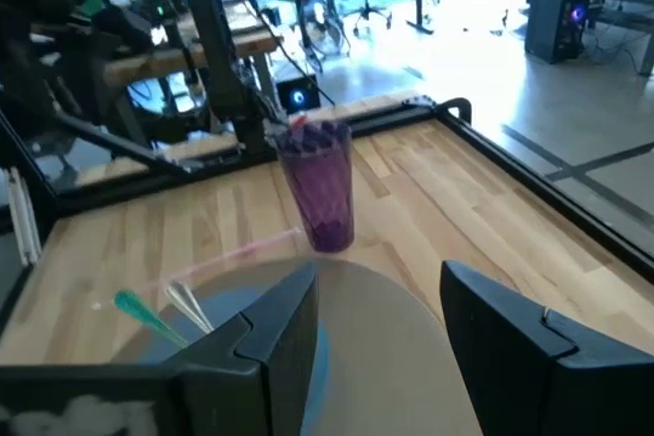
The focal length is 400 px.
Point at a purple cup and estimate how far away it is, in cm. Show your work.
Pixel: (324, 205)
Endpoints: (312, 123), (317, 250)
Apparent size = sqrt((317 - 312)^2 + (250 - 123)^2) = 127 px
Real size ≈ 16.4 cm
Distance from the camera = focal length * real size / apparent size = 400 * 16.4 / 127 = 51.7 cm
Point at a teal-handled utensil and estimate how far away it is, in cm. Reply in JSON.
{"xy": [128, 301], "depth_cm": 36.8}
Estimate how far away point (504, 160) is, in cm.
62.4
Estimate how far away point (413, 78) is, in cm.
329.3
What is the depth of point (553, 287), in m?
0.437
